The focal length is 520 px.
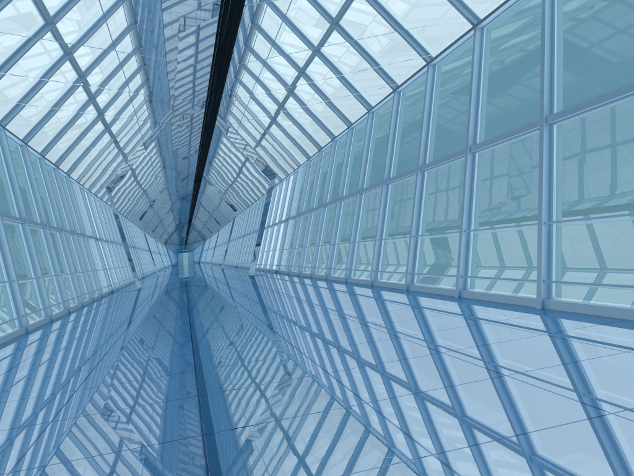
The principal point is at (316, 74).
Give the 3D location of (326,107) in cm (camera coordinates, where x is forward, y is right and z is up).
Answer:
(1274, 23, -80)

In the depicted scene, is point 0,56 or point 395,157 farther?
point 395,157

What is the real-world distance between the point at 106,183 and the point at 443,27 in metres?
17.1

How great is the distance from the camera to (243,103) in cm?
991

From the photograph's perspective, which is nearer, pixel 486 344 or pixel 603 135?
pixel 486 344

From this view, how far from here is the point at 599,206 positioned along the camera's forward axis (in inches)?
1692

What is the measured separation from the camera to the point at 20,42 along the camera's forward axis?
7.28 m

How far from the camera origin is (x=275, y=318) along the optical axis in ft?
25.8

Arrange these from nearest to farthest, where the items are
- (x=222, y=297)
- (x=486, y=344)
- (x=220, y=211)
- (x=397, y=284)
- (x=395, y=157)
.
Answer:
(x=486, y=344), (x=397, y=284), (x=222, y=297), (x=395, y=157), (x=220, y=211)

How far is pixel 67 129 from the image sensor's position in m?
12.3

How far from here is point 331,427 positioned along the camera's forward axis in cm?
294

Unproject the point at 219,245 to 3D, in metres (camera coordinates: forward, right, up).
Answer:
(58.73, -10.93, -19.10)

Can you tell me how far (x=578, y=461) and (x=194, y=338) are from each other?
563 cm

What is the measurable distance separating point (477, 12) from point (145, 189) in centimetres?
1766

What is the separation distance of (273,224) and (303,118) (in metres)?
12.1

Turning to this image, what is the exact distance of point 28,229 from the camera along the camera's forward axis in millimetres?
12117

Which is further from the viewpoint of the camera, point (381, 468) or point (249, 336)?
point (249, 336)

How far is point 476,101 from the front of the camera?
9123mm

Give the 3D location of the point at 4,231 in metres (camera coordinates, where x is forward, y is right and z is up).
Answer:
(10.25, -6.12, -3.07)

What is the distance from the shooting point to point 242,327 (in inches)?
287

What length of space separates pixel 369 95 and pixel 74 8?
8071mm

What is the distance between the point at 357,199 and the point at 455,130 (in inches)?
1033

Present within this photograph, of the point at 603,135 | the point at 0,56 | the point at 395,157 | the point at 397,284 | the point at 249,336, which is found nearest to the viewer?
the point at 249,336
